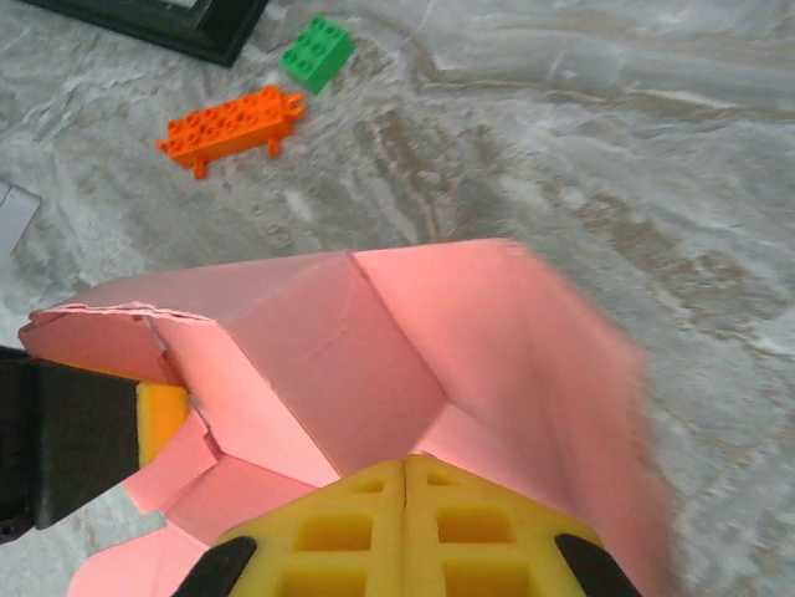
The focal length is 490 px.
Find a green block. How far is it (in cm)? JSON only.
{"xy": [321, 49], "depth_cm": 34.8}
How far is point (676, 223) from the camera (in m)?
0.28
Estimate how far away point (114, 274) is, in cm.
37.9
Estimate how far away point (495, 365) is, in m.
0.10
